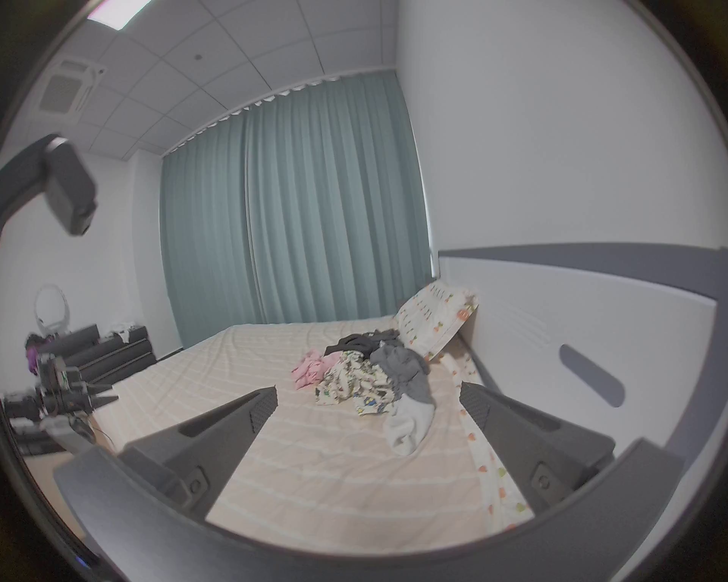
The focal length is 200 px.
**Question:** What is the Euclidean distance between pixel [302, 318] and pixel [270, 457]? Use feet.
**Answer:** Around 5.0 feet.

**Question:** Between pixel [252, 313] and pixel [236, 238], what's the distance? Use feet.
**Answer:** Around 2.6 feet.

**Question:** Kindly provide the distance between pixel [315, 276] and pixel [335, 221]. Use feet.
**Answer:** Around 1.7 feet.

**Question:** Measured from the camera, is pixel [302, 164] farther than pixel [252, 313]? True or false?
**Answer:** False.

**Question:** Hey, which is nearer the camera, pixel [315, 276] or pixel [270, 457]?
**Answer:** Pixel [270, 457].

**Question:** Compute the depth of pixel [236, 238] in camera coordinates. Use feet.
**Answer:** Around 5.8 feet.

**Question:** Pixel [302, 318] — depth? Use feet.
**Answer:** Around 6.1 feet.

